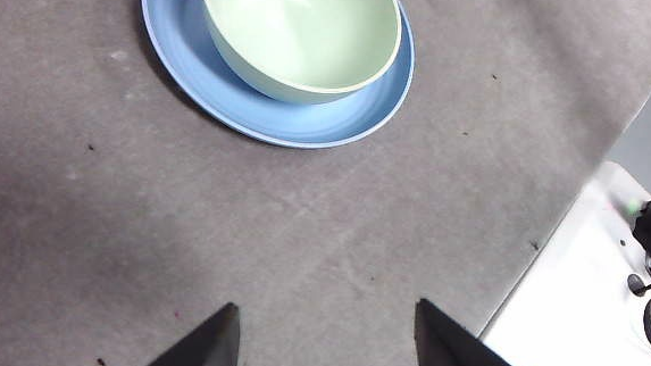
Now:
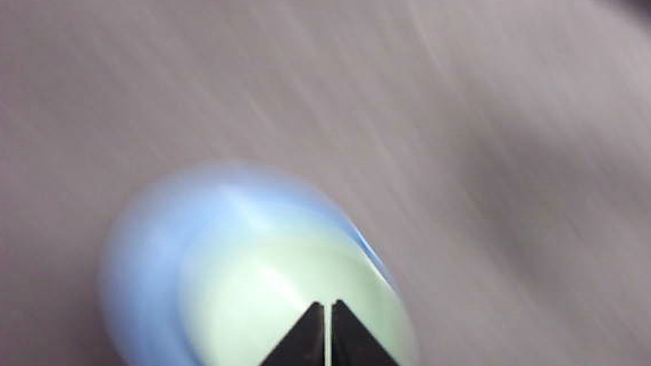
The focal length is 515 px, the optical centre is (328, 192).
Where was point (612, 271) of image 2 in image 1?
[525, 123]
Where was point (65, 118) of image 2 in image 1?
out of view
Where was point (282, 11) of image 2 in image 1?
out of view
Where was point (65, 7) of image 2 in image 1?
out of view
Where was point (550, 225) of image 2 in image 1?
[471, 69]
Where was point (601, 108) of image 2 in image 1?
out of view
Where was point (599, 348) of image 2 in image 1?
[501, 201]
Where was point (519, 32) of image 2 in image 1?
out of view
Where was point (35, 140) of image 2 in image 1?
out of view
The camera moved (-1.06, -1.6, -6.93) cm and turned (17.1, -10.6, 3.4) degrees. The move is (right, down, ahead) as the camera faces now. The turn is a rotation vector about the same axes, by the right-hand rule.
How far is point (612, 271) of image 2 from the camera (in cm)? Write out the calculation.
Match in image 1: (525, 123)
Lens distortion: small
Without the rotation = (525, 123) rotated by (-17.1, 10.6, -3.4) degrees = (645, 263)
Disparity in x = 645 - 612 = 33 px
Pixels from centre = 645 - 328 = 317 px
Depth = (focal length * move right - pixels from centre * move ahead) / disparity = (515 * (-1.06) - 317 * (-6.93)) / 33 = (-545.9 - (-2196.81)) / 33 = 1650.91 / 33 = 50.0 cm
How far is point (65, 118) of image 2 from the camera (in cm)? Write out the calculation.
Match in image 1: out of view, so can't triangulate
Estimated depth ~ 47.3 cm
